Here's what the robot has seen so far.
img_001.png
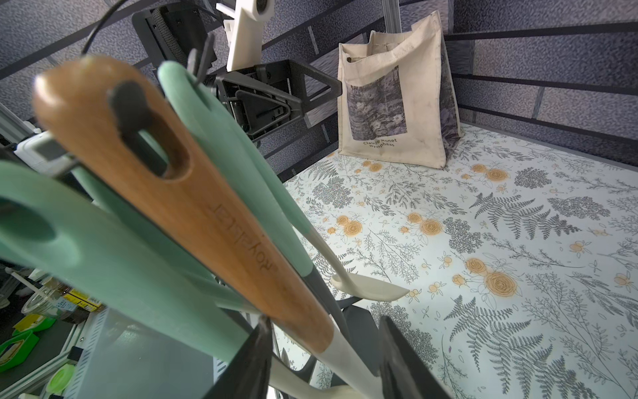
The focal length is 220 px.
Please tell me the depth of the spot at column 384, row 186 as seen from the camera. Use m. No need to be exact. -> roughly 0.61 m
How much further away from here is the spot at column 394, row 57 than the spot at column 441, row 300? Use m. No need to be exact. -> roughly 0.11 m
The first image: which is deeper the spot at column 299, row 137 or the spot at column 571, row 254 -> the spot at column 299, row 137
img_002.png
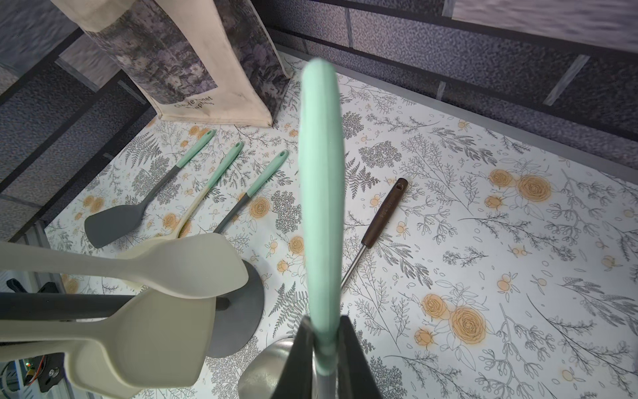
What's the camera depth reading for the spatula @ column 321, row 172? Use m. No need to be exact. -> roughly 0.06 m
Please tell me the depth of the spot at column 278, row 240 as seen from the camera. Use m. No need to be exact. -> roughly 0.39 m
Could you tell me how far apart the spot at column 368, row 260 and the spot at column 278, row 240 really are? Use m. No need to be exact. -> roughly 0.16 m
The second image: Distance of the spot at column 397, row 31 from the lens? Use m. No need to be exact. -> roughly 0.40 m
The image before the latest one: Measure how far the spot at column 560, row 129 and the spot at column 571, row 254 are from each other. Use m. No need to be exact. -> roughly 0.31 m
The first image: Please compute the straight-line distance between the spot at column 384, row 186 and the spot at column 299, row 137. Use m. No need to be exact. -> roughly 0.37 m
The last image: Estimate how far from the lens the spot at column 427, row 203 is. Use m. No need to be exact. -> roughly 0.35 m
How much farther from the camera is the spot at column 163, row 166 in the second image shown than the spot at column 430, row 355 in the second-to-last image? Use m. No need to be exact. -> 0.20 m
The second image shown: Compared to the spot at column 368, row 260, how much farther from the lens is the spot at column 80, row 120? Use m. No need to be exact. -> roughly 0.21 m
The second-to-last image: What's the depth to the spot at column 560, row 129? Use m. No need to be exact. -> roughly 0.51 m
